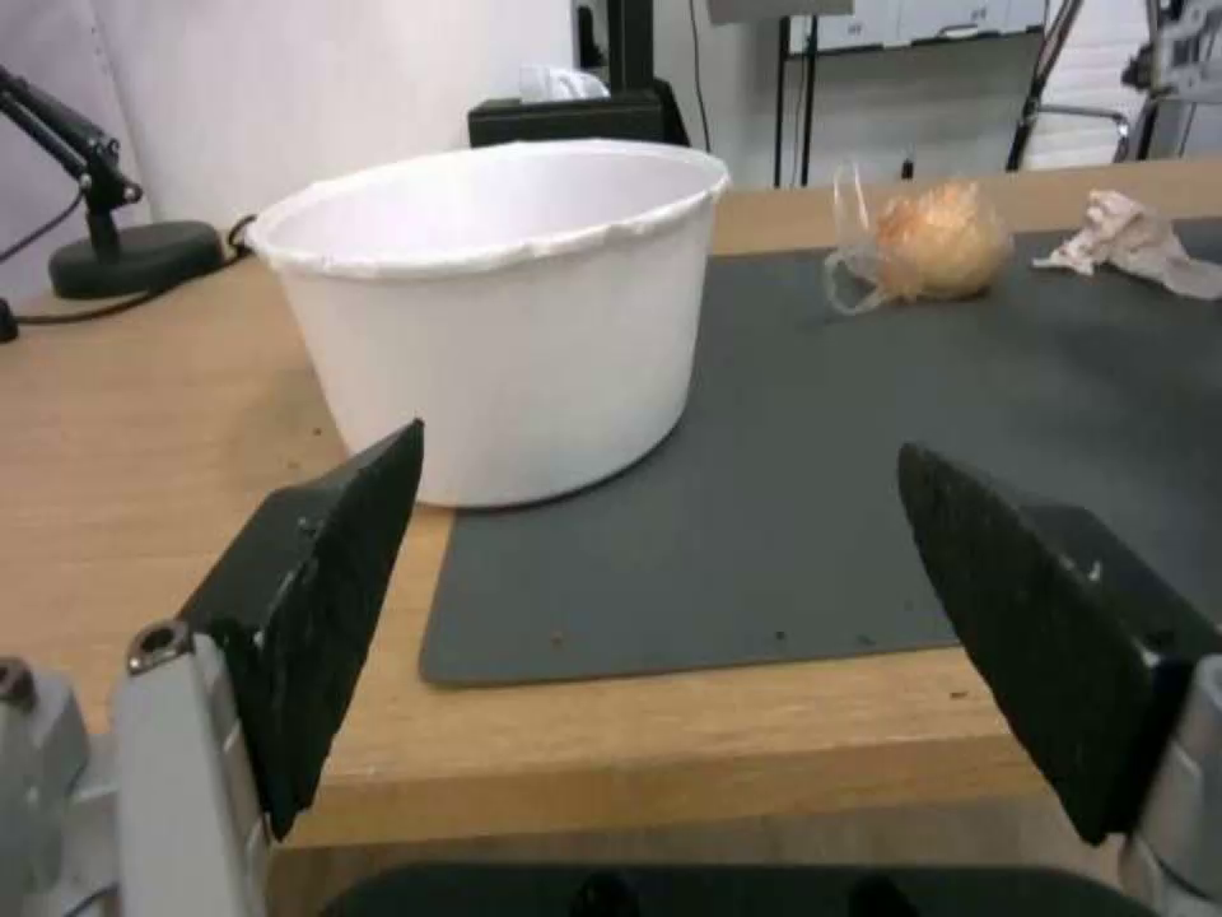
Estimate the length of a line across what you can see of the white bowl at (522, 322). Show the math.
Actual size ~ 17.1 cm
Edges: (309, 350), (701, 299)
Size in the image = sqrt((701 - 309)**2 + (350 - 299)**2) = 395 px
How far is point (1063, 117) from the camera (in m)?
2.089
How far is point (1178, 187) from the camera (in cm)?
65.1
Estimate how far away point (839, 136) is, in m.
2.934
